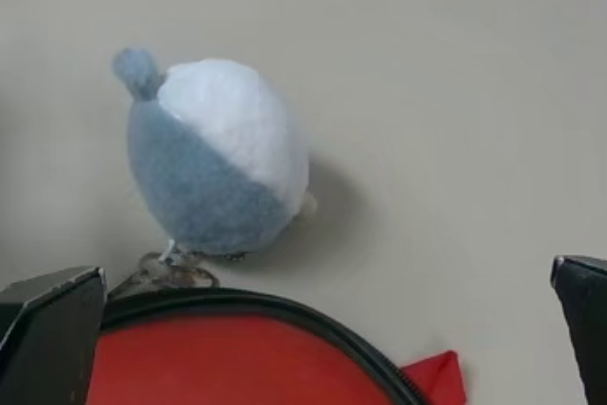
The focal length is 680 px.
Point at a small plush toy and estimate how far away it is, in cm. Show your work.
Position in the image: (218, 152)
Edges: (202, 60), (234, 254)
Size in the image = sqrt((234 - 202)^2 + (254 - 60)^2) = 197 px
Physical size ≈ 7.6 cm
Depth = focal length * physical size / size in the image = 680 * 7.6 / 197 = 26.2 cm
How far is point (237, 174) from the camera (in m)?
0.251
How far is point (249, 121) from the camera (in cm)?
25.3
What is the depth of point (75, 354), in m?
0.090
